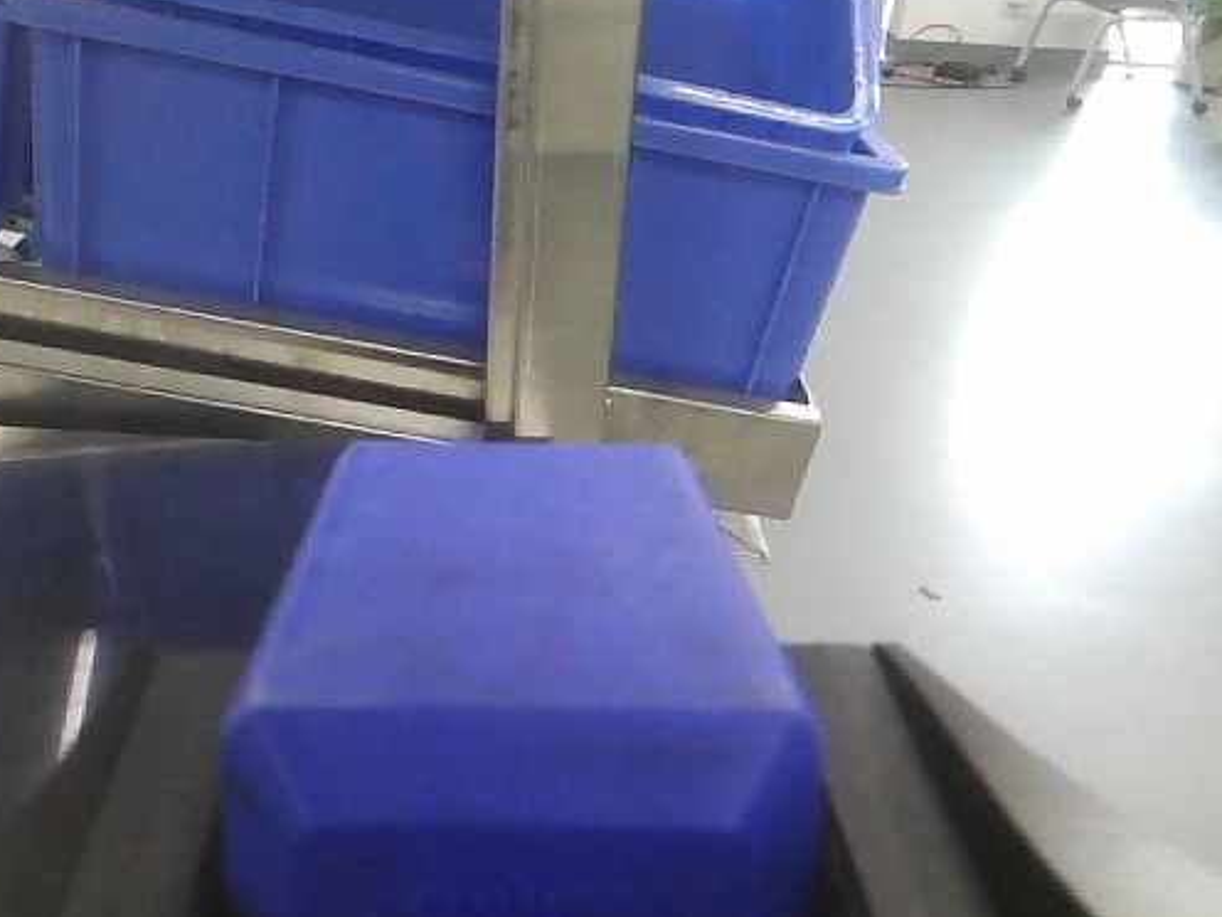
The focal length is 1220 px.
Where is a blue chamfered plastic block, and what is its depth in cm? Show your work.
Position in the image: (523, 735)
Edges: (225, 737), (819, 737)
Size in pixels = 819 - 225 = 594 px
Actual size: about 3.8 cm
Depth = focal length * actual size / size in pixels = 1220 * 3.8 / 594 = 7.8 cm
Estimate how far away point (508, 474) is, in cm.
11.2
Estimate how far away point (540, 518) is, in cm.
10.4
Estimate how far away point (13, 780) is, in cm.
41.1
